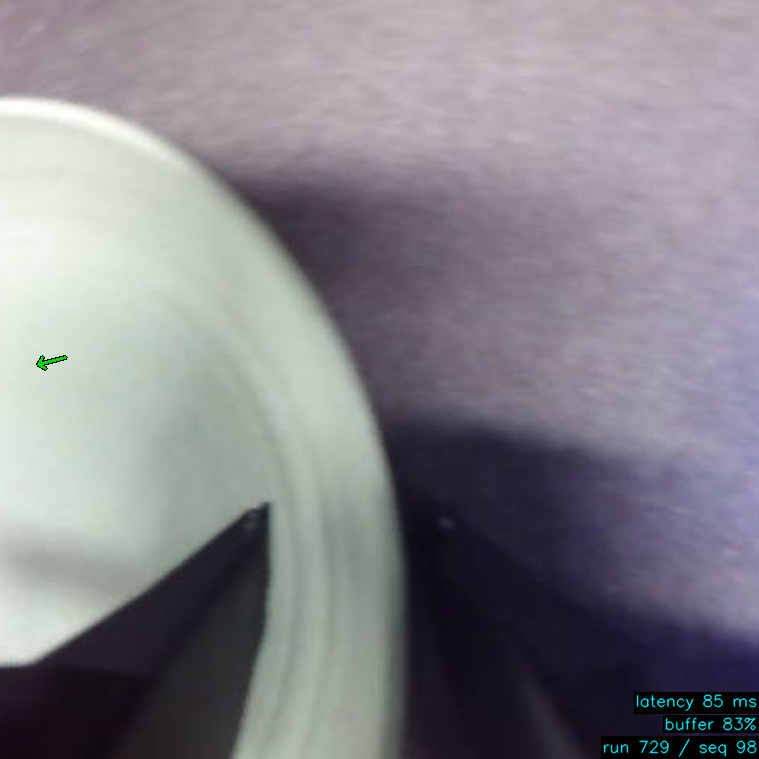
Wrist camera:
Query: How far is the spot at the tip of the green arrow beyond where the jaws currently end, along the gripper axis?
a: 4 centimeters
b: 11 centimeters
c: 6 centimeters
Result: a
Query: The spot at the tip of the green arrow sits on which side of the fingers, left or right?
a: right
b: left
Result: b
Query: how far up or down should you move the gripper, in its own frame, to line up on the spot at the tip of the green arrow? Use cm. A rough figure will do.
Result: 2 centimeters up
